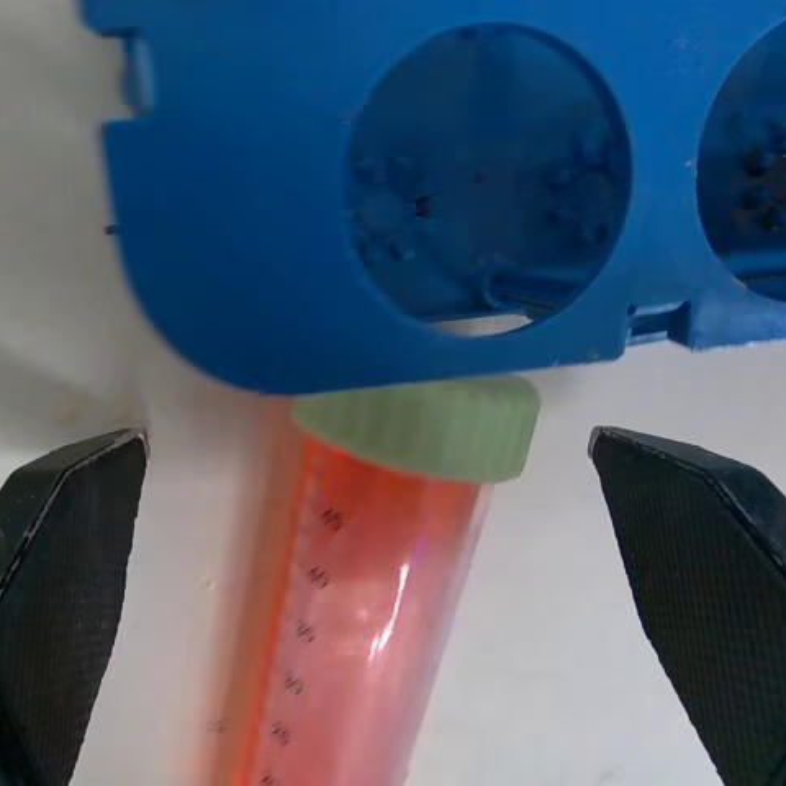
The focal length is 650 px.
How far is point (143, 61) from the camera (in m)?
0.066
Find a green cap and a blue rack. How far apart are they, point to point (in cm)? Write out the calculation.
Green cap: at (462, 429), depth ≈ 9.3 cm
Blue rack: at (316, 197), depth ≈ 6.9 cm
Gap in the image plane ≈ 3.4 cm
Depth gap = 9.3 - 6.9 = 2.4 cm
Distance = √(gap in the image plane² + depth gap²) = √(3.4² + 2.4²) = 4.2 cm
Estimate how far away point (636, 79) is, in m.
0.068
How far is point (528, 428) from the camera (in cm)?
10.1
